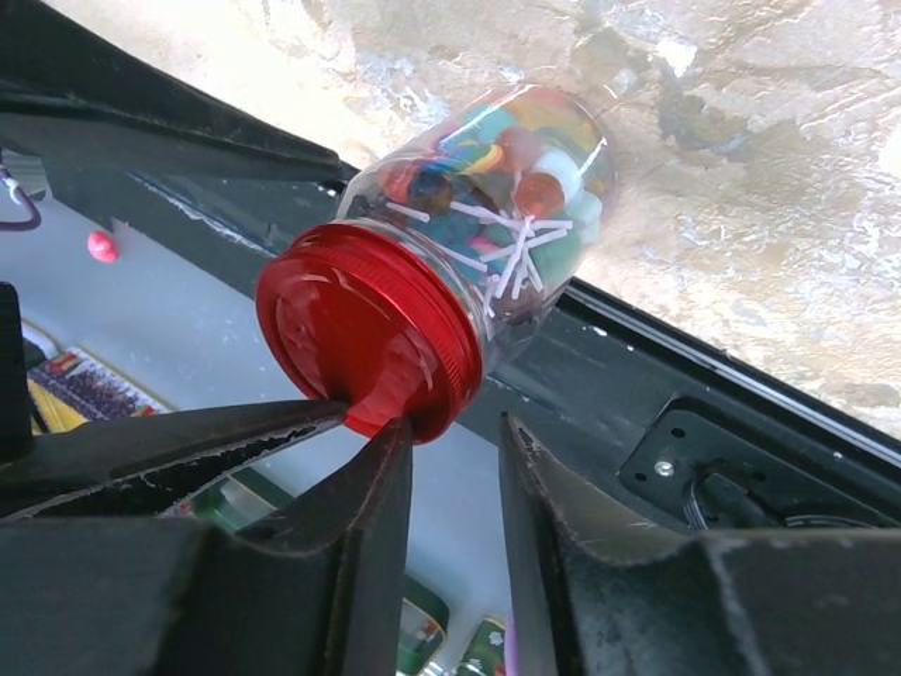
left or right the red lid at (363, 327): left
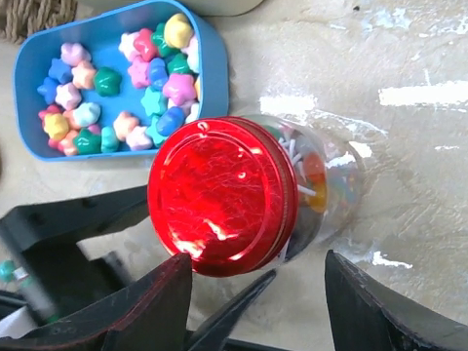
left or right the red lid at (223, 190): left
